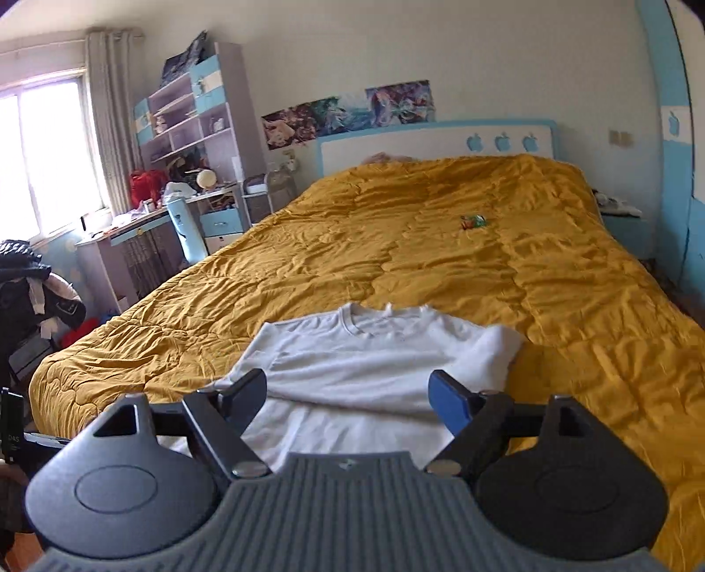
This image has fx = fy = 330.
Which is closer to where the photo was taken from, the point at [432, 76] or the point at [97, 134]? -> the point at [432, 76]
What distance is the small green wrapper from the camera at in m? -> approximately 1.18 m
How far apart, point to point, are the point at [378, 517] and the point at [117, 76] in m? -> approximately 3.61 m
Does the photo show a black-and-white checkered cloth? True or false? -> false
